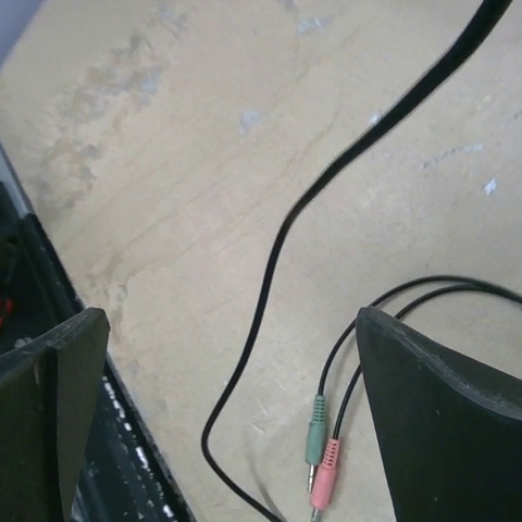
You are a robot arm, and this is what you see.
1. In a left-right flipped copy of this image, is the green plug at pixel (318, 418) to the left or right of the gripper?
left
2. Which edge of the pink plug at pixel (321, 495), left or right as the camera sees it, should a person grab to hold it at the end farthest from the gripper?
right
